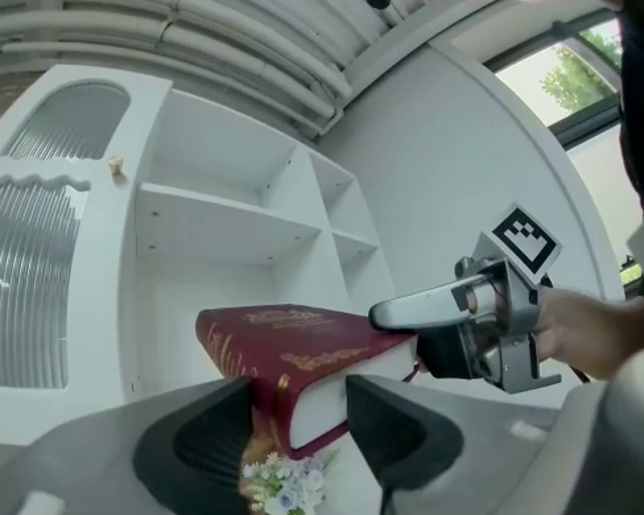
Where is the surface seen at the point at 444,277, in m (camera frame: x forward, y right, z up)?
(0.789, 0.519, -0.079)

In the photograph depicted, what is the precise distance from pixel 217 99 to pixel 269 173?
27.71 inches

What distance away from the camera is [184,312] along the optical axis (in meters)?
0.384

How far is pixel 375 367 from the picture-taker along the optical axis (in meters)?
0.117

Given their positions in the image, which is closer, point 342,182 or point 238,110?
point 342,182

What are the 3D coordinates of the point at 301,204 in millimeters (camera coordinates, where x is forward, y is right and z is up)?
(549, -55, 150)

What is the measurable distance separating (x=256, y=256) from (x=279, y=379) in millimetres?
484

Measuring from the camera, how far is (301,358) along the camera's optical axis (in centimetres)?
10.3

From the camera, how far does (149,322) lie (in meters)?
0.319

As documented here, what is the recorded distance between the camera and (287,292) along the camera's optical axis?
56.1 cm

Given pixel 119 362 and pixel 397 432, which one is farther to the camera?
pixel 119 362

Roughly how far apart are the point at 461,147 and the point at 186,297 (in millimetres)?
1195

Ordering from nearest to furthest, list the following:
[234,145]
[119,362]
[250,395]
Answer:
[250,395]
[119,362]
[234,145]

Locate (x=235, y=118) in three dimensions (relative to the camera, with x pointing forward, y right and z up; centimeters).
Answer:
(44.0, -21.4, 37.1)

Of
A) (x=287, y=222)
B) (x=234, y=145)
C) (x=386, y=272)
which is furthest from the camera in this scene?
(x=386, y=272)

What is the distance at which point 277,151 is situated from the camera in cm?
58.2

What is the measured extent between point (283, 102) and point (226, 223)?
105.0cm

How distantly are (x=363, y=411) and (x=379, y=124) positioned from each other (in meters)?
1.357

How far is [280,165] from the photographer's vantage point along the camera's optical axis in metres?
0.636

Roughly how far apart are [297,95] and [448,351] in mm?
1234

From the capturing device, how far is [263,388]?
0.092 m

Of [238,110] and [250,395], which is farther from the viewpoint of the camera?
[238,110]

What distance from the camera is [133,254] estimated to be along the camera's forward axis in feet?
0.904
